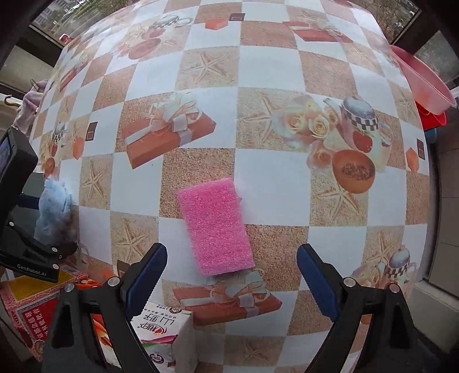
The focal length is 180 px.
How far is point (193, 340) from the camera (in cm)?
15.3
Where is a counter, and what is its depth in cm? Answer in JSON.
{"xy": [269, 169], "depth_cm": 15.8}
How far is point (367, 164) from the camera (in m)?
0.149
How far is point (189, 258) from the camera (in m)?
0.163
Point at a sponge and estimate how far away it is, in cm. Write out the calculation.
Position in the image: (216, 225)
Edge pixels: (203, 183), (227, 272)
Size in pixels = sqrt((227 - 203)**2 + (272 - 183)**2) = 92 px
Physical size ~ 7.9 cm
Distance = focal length * physical size / size in pixels = 180 * 7.9 / 92 = 15.5 cm
